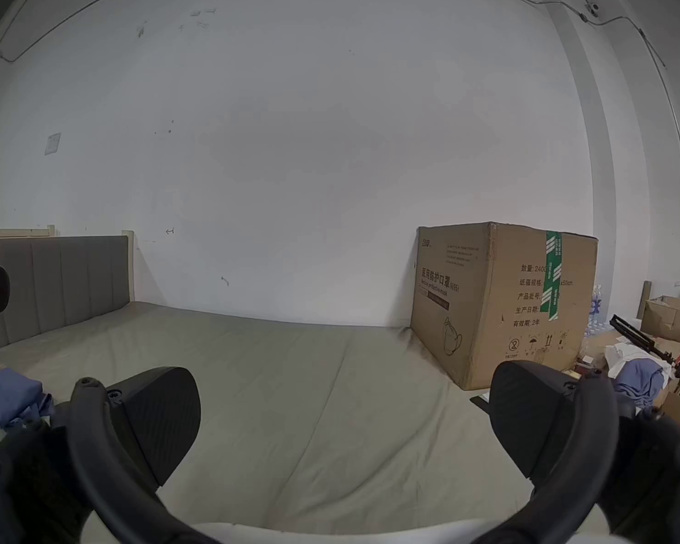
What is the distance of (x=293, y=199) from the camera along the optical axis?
1164mm

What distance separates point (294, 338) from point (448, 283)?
0.62 m

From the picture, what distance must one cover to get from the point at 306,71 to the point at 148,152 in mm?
980

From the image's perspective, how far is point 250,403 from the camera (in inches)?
22.24

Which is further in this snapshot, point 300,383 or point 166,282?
point 166,282

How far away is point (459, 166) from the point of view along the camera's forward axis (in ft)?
3.83

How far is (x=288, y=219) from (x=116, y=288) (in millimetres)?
971

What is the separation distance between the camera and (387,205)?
3.892ft

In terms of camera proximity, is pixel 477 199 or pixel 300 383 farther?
pixel 477 199

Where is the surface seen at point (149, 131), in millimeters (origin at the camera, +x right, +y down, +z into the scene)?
(-1096, -762, 1069)

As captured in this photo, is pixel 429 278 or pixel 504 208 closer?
pixel 429 278

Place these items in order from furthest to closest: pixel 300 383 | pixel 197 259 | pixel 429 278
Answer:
pixel 197 259 > pixel 429 278 > pixel 300 383

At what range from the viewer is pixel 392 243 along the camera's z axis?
3.982ft

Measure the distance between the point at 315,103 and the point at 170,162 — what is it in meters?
0.83

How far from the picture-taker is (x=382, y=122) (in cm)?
112.5

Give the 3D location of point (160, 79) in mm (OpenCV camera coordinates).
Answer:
(-1102, -1122, 1020)

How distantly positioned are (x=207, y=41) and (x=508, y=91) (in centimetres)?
187.7

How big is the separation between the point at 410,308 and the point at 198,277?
1.08 metres

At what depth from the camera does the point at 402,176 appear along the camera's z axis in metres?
1.17

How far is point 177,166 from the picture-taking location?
1111 mm

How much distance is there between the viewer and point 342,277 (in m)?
1.23

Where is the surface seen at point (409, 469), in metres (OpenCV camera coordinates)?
(0.128, 0.374, 0.392)

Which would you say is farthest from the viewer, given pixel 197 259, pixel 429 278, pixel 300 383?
pixel 197 259
